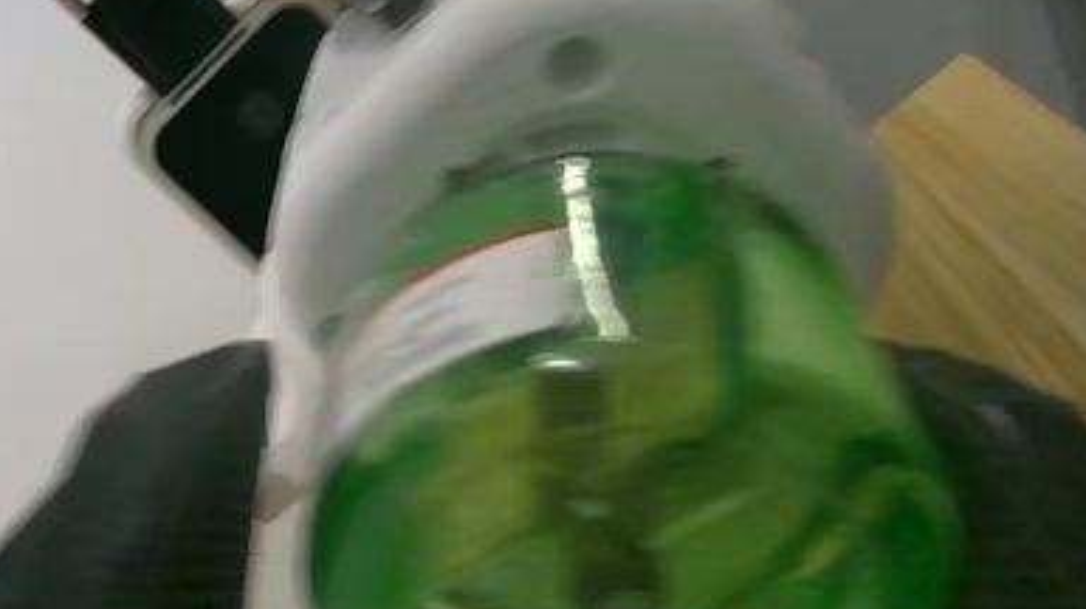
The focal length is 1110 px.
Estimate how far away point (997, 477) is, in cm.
7.3
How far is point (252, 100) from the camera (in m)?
0.203
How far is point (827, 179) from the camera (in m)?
0.102
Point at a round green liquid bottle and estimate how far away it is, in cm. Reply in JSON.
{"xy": [709, 562], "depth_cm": 8.2}
